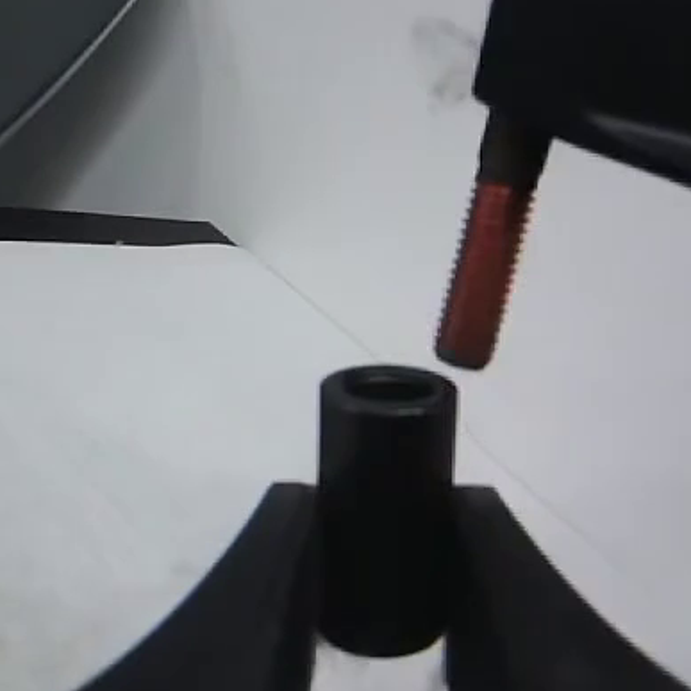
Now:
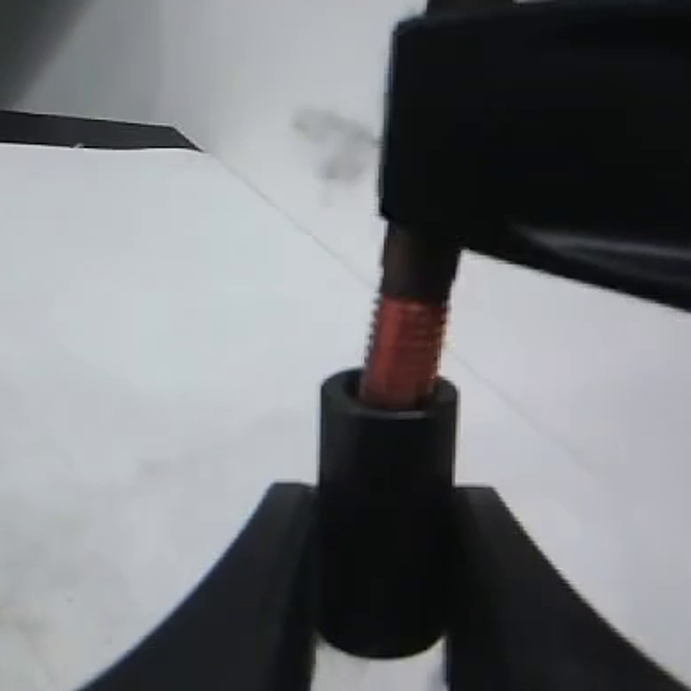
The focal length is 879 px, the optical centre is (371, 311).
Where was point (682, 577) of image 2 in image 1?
out of view
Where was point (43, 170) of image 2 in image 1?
[84, 268]
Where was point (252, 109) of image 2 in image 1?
[284, 205]
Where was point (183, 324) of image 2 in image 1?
[214, 418]
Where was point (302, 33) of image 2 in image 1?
[333, 133]
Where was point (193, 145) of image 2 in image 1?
[228, 240]
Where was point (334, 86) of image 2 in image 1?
[364, 183]
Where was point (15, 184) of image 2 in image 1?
[56, 283]
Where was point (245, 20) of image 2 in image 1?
[278, 122]
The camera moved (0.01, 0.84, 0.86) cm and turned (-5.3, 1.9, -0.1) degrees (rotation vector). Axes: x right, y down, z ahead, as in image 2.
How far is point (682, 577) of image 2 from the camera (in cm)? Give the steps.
Same point in image 1: out of view, so can't triangulate
Depth: about 61.6 cm
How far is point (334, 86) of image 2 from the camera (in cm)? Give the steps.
Same point in image 1: (364, 183)
Lens distortion: small
Without the rotation = (364, 183) rotated by (5.3, -1.9, 0.1) degrees = (335, 98)
Shift in y = 98 - 86 = 12 px
Pixels from centre = 98 - 311 = -213 px
Depth = (focal length * move down - pixels from centre * move ahead) / shift = (879 * 0.84 - (-213) * 0.86) / 12 = (738.36 - (-183.18)) / 12 = 921.54 / 12 = 76.8 cm
